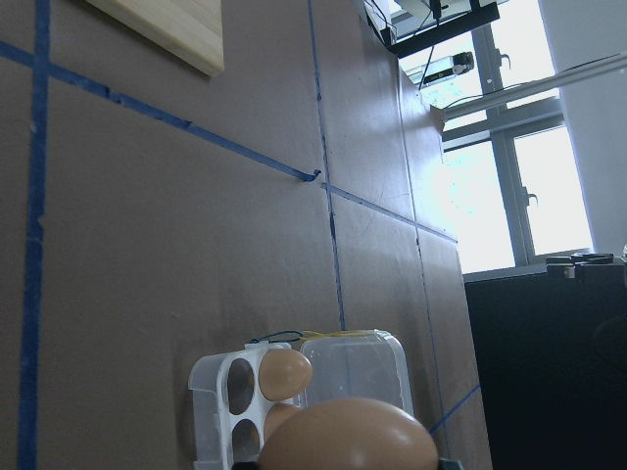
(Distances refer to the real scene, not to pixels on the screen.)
The spot at pixel (132, 199) lies at a distance from the spot at pixel (150, 130) of about 64mm.
From the camera's viewpoint, the closer of the spot at pixel (472, 20) and the spot at pixel (11, 159) is the spot at pixel (11, 159).
The Euclidean distance from the spot at pixel (421, 290) to the spot at pixel (11, 159) measures 793mm.
Between the spot at pixel (150, 130) and the spot at pixel (245, 142), the one more in the foreground is the spot at pixel (150, 130).
Of the spot at pixel (191, 37) and the spot at pixel (132, 199), the lower depth value goes to the spot at pixel (132, 199).
